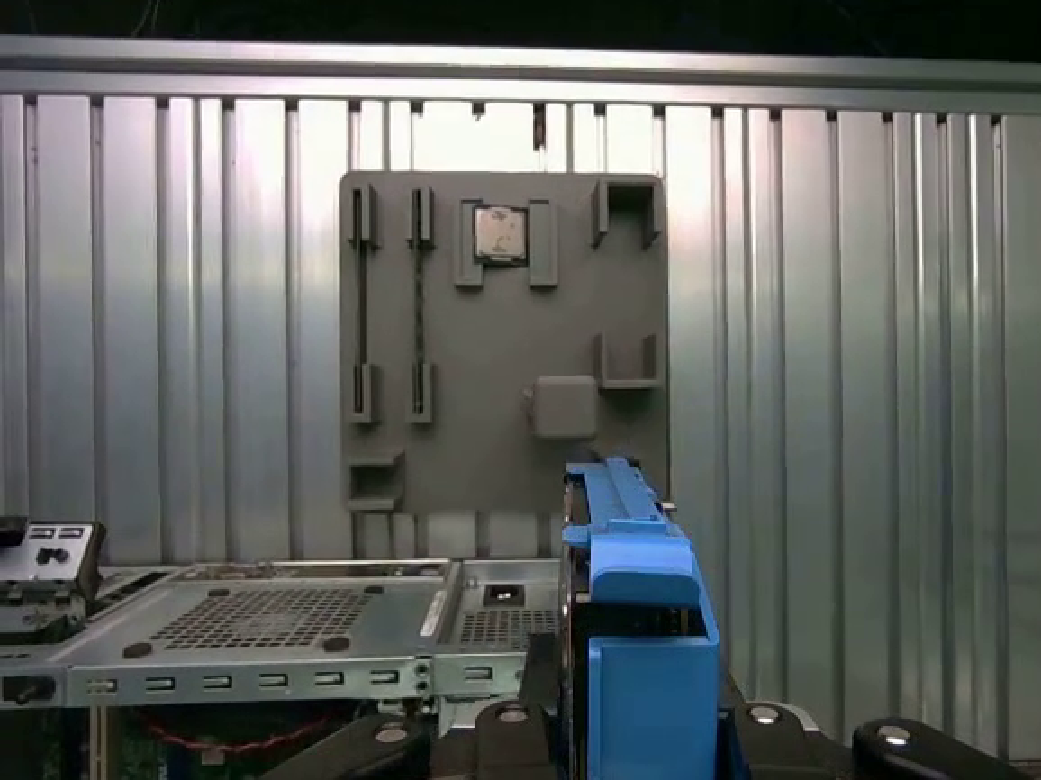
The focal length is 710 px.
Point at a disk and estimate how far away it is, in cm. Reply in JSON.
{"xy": [634, 640], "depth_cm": 10.9}
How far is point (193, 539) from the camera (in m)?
0.45
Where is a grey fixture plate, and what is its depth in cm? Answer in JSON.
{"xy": [506, 308], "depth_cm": 45.6}
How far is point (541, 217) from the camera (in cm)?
45.2
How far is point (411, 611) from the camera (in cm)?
34.9
